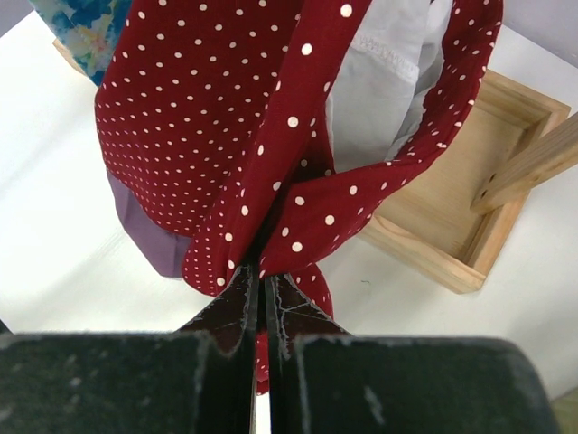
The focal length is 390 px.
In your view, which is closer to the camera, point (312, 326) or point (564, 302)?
point (312, 326)

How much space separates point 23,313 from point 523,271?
1.858 feet

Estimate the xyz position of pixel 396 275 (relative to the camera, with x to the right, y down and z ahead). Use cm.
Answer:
(11.9, 6.5, 44.3)

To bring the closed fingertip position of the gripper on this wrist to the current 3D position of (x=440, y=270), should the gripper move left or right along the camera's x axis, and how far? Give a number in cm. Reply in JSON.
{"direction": "right", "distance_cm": 16.3}

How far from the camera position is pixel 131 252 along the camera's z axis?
44.7 cm

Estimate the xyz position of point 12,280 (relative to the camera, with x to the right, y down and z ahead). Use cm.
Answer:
(-32.4, 7.5, 43.6)

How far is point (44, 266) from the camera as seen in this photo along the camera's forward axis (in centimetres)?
44.2

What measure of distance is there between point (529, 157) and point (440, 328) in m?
0.19

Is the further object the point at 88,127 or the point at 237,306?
the point at 88,127

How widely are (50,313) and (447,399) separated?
0.50m

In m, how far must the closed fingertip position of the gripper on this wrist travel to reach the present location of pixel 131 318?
0.34

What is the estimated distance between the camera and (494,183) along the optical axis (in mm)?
426

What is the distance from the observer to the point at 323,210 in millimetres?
125

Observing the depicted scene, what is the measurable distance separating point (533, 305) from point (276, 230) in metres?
0.42

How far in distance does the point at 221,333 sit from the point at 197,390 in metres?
0.04

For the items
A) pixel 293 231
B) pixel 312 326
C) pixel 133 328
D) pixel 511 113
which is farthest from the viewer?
pixel 511 113

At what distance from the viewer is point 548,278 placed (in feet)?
1.45

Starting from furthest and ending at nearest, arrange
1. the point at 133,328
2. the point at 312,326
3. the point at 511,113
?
the point at 511,113 → the point at 133,328 → the point at 312,326

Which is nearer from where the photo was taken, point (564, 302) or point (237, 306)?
point (237, 306)

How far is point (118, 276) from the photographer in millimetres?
439

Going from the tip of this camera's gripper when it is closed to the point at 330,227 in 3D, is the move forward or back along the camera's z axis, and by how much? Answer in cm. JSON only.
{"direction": "back", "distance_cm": 2.1}

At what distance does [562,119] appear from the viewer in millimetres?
438

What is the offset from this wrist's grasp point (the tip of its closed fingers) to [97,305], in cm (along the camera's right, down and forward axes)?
(-20.8, 8.3, 28.1)

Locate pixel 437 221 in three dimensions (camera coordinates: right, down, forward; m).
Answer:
(0.169, 0.005, 0.454)

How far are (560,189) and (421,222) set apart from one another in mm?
172

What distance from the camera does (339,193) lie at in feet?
0.41

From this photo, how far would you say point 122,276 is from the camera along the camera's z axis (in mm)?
439
